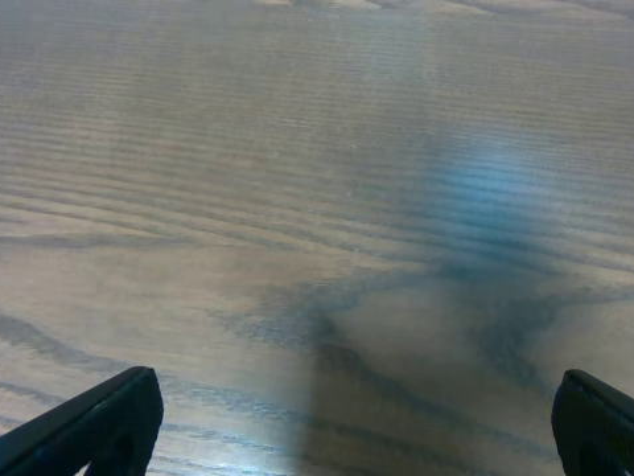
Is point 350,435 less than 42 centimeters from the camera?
Yep
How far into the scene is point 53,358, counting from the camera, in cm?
Approx. 20.6 centimeters
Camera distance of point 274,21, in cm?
Approx. 28.5 centimeters
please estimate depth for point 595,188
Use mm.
Approx. 208 millimeters
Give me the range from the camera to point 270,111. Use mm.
Approx. 253 millimeters
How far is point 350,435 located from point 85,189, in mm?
Approx. 189 millimeters
